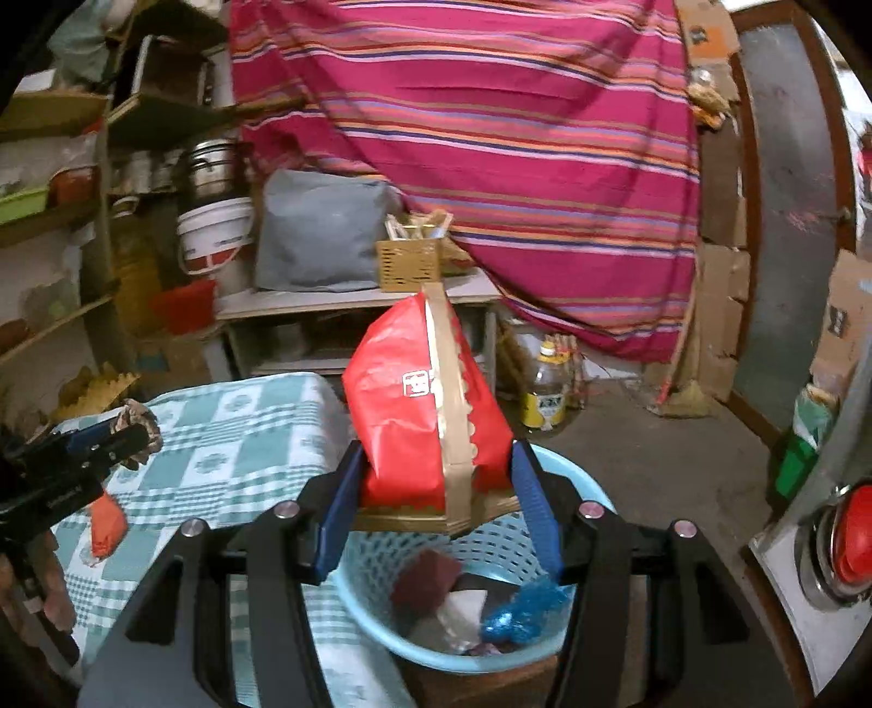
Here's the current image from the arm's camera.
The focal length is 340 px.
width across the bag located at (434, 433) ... 2.1 inches
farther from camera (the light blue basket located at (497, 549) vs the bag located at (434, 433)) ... The light blue basket
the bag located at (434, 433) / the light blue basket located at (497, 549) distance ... 15.2 inches
